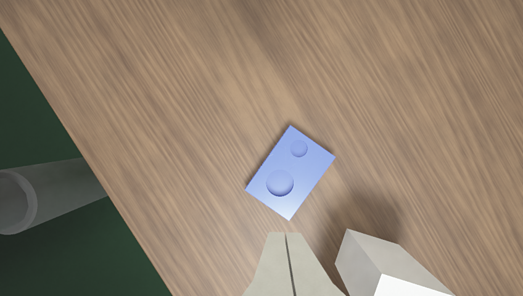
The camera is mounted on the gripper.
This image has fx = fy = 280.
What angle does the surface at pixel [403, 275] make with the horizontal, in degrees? about 90 degrees
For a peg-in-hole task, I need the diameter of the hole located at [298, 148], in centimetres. about 2 centimetres
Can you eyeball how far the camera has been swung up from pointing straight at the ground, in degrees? about 4 degrees
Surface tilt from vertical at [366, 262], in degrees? about 0 degrees
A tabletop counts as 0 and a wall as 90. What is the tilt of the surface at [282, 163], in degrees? about 0 degrees
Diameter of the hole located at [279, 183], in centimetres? about 4 centimetres
